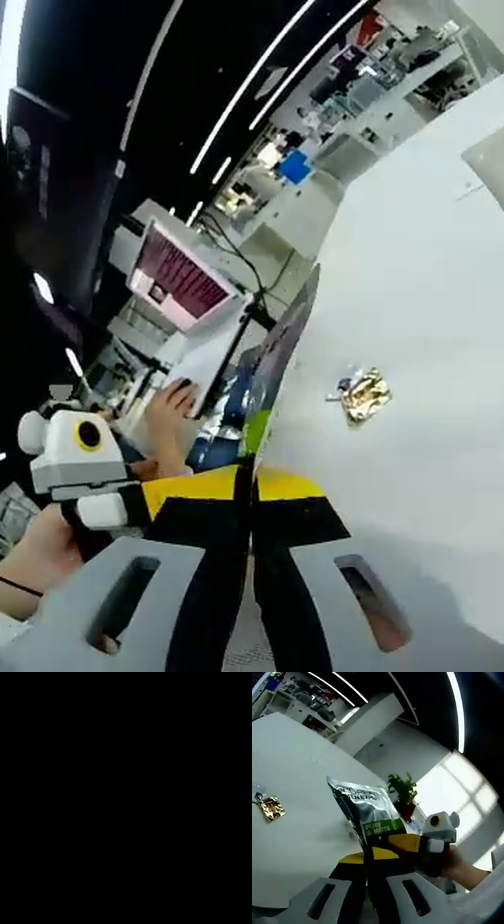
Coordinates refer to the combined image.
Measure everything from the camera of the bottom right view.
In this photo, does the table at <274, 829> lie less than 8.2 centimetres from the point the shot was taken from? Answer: no
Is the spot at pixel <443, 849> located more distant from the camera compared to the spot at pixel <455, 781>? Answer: no
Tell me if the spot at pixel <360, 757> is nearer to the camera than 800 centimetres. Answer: yes
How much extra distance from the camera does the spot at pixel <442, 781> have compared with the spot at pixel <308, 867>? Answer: 217.7 centimetres
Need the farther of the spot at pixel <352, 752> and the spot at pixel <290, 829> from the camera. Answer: the spot at pixel <352, 752>
